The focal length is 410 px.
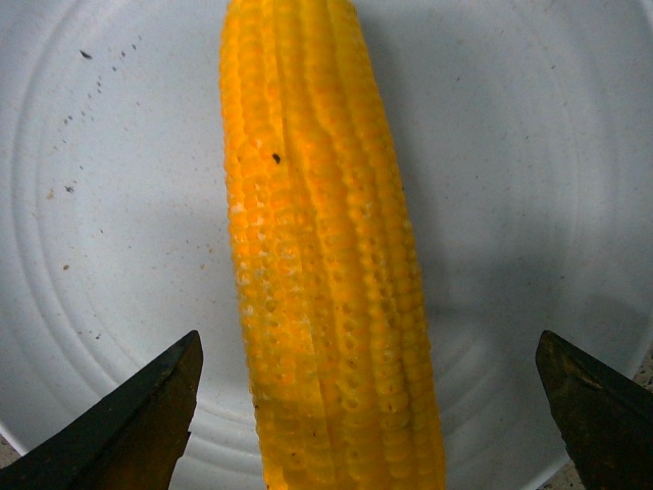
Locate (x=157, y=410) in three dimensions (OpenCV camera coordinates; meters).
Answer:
(-0.033, 0.032, 0.079)

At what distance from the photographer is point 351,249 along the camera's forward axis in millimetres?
90

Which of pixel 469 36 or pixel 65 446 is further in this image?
pixel 469 36

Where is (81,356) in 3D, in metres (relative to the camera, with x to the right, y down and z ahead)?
(-0.087, 0.038, 0.143)

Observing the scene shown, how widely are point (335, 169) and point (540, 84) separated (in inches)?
3.02

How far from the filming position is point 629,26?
0.104 m

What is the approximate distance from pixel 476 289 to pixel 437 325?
0.68 inches

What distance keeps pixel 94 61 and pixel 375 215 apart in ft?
0.371

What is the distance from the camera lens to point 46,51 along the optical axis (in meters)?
0.131

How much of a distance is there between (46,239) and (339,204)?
0.113 metres

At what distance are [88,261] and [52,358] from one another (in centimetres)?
3.6

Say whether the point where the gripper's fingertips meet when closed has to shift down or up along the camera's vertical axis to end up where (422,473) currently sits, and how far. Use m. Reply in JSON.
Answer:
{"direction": "down", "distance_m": 0.030}

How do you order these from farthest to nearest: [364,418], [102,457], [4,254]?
[4,254]
[364,418]
[102,457]

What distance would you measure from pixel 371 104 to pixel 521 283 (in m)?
0.074

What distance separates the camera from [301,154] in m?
0.091

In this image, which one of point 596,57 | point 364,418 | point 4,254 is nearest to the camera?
point 364,418

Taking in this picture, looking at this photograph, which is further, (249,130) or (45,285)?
(45,285)

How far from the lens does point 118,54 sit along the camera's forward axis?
13.4 centimetres

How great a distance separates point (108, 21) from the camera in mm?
132

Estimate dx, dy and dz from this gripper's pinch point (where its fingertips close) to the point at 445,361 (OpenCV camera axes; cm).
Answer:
(3.1, 1.4, 3.2)

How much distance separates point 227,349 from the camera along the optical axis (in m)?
0.140

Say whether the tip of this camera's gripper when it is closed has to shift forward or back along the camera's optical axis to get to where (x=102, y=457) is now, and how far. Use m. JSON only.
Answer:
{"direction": "back", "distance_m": 0.037}

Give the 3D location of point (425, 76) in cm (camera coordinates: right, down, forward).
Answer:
(3.1, -5.5, 12.8)

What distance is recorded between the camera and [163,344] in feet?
0.468

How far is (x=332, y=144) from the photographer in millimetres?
91

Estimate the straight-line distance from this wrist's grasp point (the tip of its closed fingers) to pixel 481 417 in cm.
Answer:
5.9

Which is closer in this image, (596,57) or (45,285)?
(596,57)
